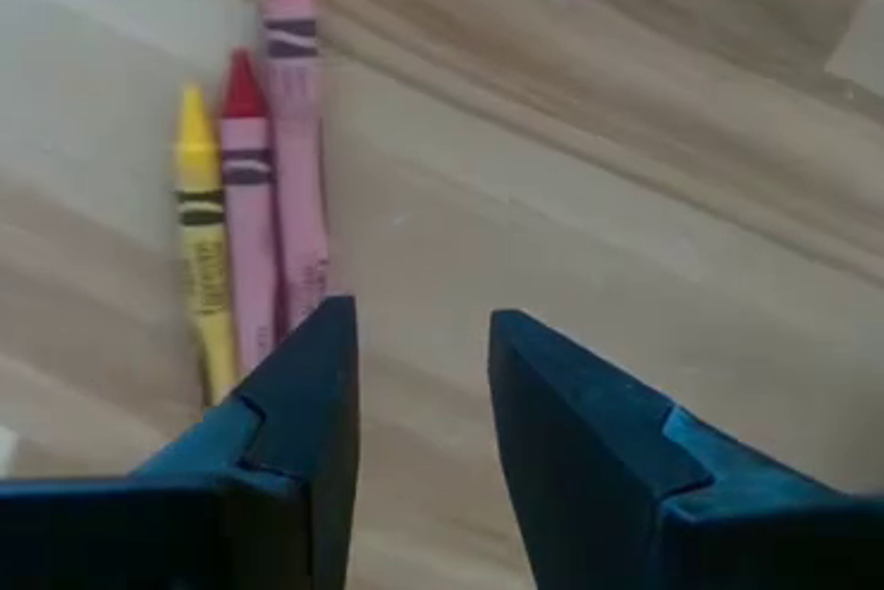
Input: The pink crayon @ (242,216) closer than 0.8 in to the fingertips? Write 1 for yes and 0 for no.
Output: 0
